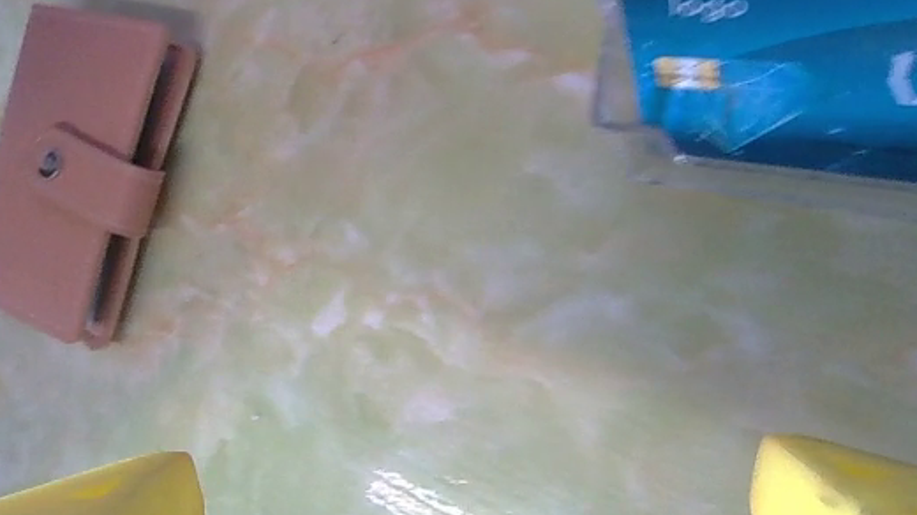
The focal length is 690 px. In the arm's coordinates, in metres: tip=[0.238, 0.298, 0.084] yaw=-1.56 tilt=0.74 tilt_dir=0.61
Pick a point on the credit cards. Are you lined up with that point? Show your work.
Credit cards: pixel (827, 66)
Spot straight below the gripper: (617, 411)
Offset right in the picture ≈ 0.049 m
Offset up in the picture ≈ 0.061 m
Picture right, in the arm's axes = (cos(yaw), sin(yaw)) = (cos(-1.56), sin(-1.56)) = (0.011, -1.000)
Picture up, in the arm's axes = (-sin(yaw), cos(yaw)) = (1.000, 0.011)
Move = offset right * picture right + offset up * picture up = 0.049 * (0.011, -1.000) + 0.061 * (1.000, 0.011) = (0.062, -0.048) m
Target = tip + move = (0.238, 0.298) + (0.062, -0.048) = (0.300, 0.250) m
Distance to move = sqrt(0.062^2 + (-0.048)^2) = 0.078 m
Lined up (within 0.02 m)? 0.078 >= 0.02, so no
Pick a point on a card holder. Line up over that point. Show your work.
Card holder: pixel (71, 171)
Spot straight below the gripper: (617, 411)
Offset right in the picture ≈ -0.167 m
Offset up in the picture ≈ 0.070 m
Picture right, in the arm's axes = (cos(yaw), sin(yaw)) = (cos(-1.56), sin(-1.56)) = (0.011, -1.000)
Picture up, in the arm's axes = (-sin(yaw), cos(yaw)) = (1.000, 0.011)
Move = offset right * picture right + offset up * picture up = -0.167 * (0.011, -1.000) + 0.070 * (1.000, 0.011) = (0.068, 0.168) m
Target = tip + move = (0.238, 0.298) + (0.068, 0.168) = (0.306, 0.466) m
Distance to move = sqrt(0.068^2 + 0.168^2) = 0.181 m
Lined up already (within 0.02 m)? 0.181 >= 0.02, so no
